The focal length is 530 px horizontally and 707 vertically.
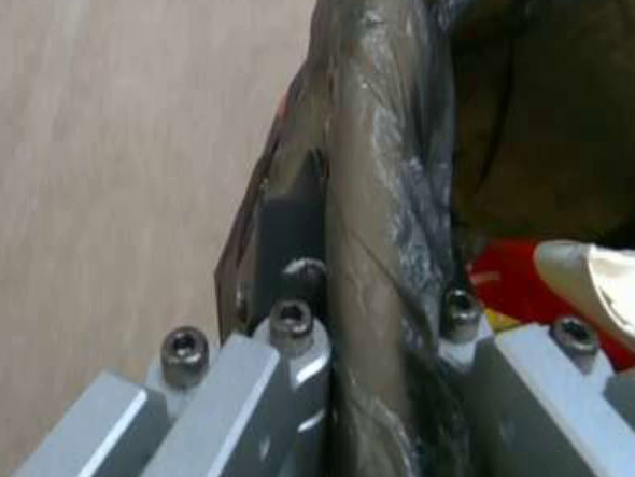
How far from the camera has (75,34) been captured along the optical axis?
0.69m

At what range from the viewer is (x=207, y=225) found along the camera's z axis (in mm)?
549

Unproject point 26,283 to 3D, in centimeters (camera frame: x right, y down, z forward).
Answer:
(-29.4, 3.5, 51.3)

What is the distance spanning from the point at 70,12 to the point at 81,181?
0.25m

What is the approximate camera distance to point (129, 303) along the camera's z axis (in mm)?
504

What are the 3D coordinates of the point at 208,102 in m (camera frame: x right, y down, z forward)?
(-0.133, -0.125, 0.634)

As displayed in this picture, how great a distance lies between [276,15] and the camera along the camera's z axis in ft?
2.35

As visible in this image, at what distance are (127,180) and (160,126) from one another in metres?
0.07

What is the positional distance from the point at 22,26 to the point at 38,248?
0.31 m

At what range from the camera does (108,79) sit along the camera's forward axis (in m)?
0.65

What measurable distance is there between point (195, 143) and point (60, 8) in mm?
299

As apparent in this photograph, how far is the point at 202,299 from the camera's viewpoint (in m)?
0.51

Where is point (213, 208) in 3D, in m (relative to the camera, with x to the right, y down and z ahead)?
(-0.111, -0.024, 0.561)

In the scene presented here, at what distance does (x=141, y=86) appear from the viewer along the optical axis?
0.65 m

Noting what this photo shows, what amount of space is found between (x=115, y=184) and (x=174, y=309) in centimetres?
14.9

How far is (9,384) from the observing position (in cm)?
46.4

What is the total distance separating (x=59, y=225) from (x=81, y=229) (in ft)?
0.08

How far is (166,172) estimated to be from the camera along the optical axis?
0.58 m
